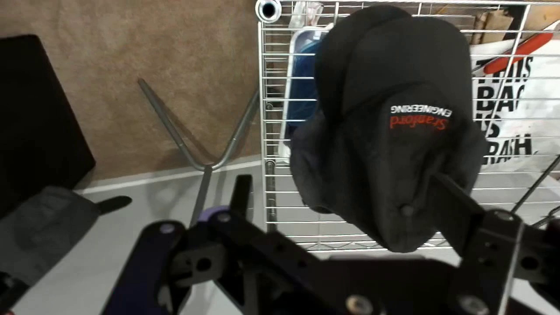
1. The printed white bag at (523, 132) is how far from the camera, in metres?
About 0.781 m.
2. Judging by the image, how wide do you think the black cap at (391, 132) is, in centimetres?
19.5 cm wide.
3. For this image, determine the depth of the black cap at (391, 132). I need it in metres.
It's roughly 0.349 m from the lens.
